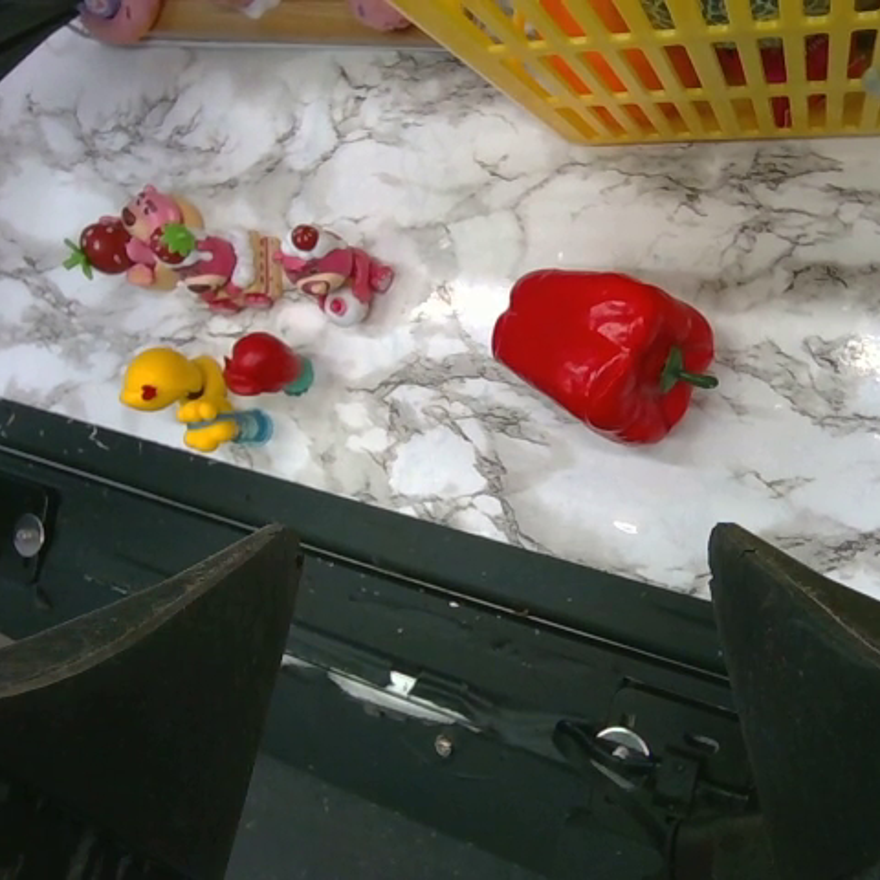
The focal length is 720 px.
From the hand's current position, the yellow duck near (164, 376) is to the left.
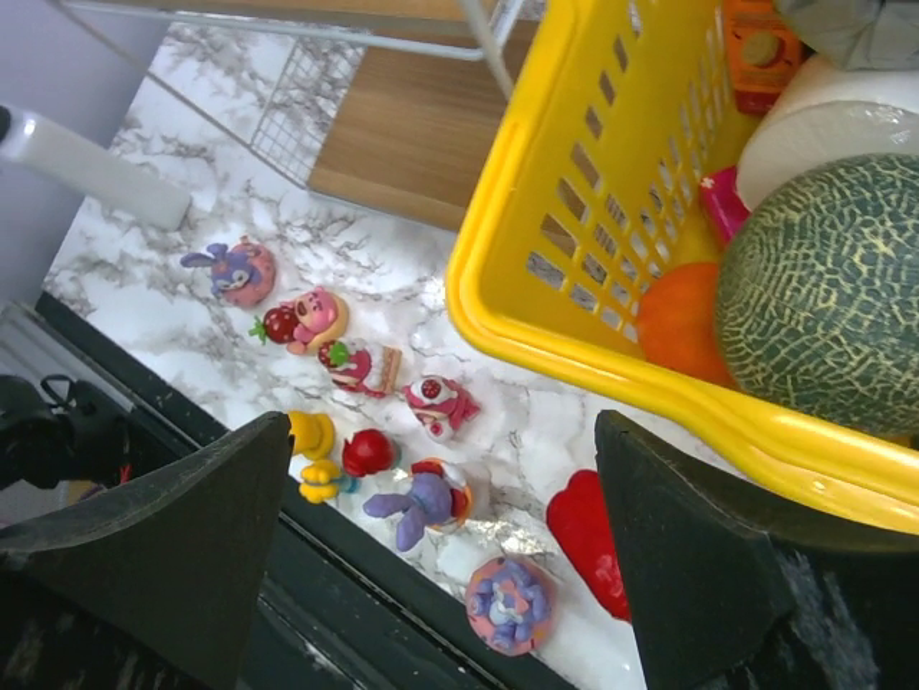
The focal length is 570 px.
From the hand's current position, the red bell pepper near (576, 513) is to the right.
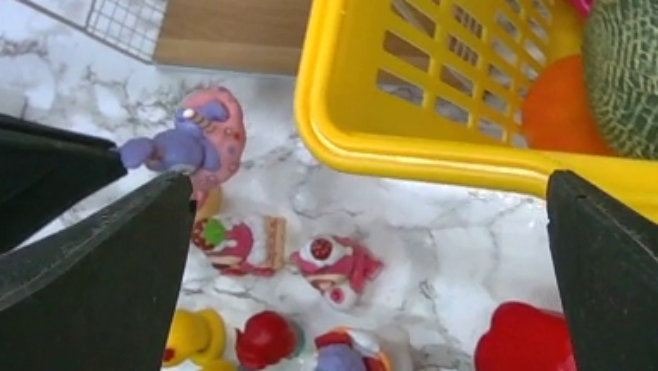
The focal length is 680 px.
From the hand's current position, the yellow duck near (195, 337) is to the left.
